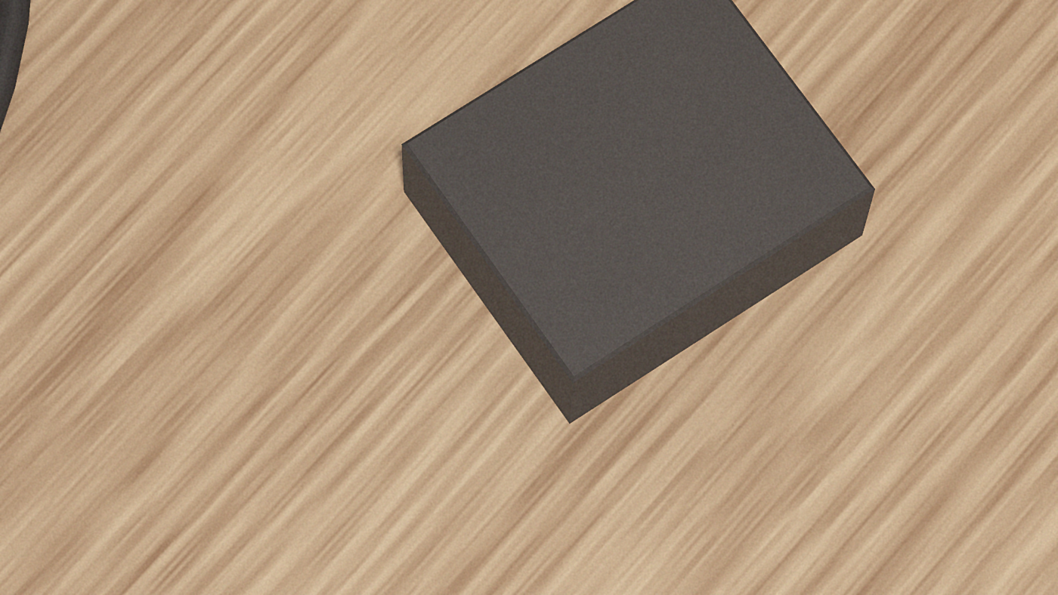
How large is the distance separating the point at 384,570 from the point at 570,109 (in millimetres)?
96

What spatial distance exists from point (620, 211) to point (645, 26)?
0.128ft

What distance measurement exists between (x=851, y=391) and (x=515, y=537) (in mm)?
72

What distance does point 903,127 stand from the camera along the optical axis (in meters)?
0.751

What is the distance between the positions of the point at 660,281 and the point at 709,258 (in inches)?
0.41

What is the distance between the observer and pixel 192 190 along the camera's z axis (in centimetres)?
74.4

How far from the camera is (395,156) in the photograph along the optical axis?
2.451ft

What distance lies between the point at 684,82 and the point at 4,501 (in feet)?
0.507

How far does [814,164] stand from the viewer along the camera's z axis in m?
0.719

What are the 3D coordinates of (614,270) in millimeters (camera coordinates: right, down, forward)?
(16, -5, 711)

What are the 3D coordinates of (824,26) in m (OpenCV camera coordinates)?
(0.060, -0.055, 0.758)

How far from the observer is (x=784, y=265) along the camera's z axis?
725 millimetres

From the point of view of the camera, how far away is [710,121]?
0.721 meters

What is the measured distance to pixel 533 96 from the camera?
2.371ft

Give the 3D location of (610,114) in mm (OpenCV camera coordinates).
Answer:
(16, -35, 722)

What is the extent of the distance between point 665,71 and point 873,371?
72 mm

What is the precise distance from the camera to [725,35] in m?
0.727

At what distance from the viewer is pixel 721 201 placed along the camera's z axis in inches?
28.18
